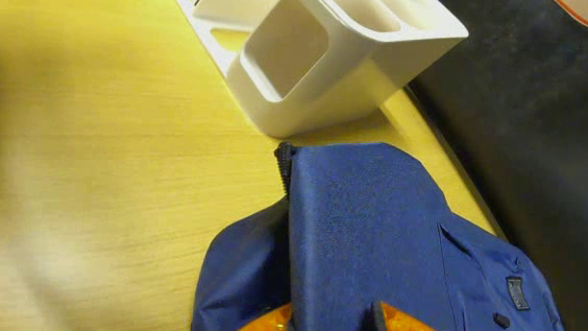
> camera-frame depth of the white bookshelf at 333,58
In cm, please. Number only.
24.3
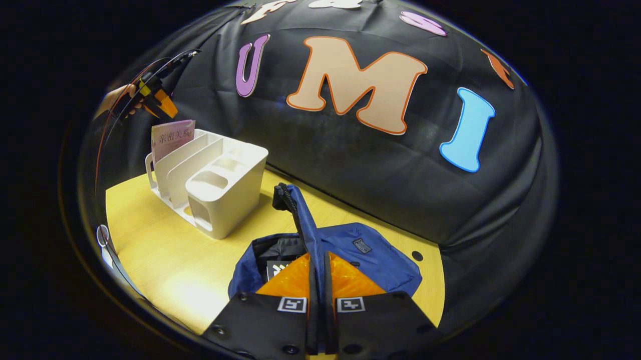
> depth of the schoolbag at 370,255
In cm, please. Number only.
35.1
